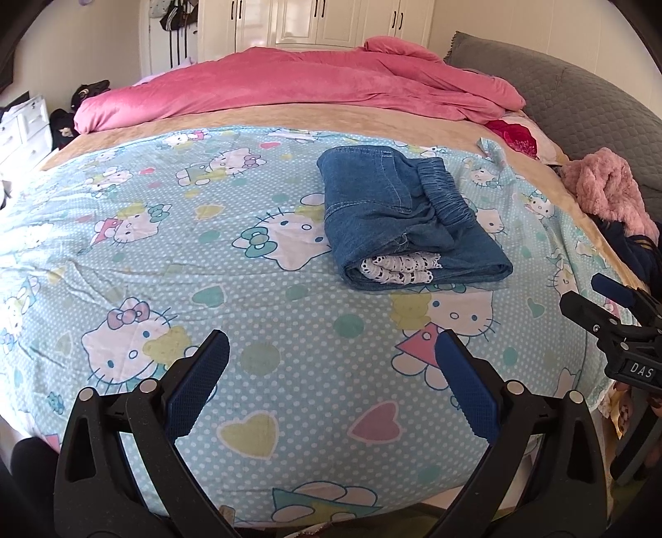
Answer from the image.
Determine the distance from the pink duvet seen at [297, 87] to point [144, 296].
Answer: 68 cm
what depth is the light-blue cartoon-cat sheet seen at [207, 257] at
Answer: 21 cm
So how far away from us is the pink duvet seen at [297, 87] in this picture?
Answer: 60 cm
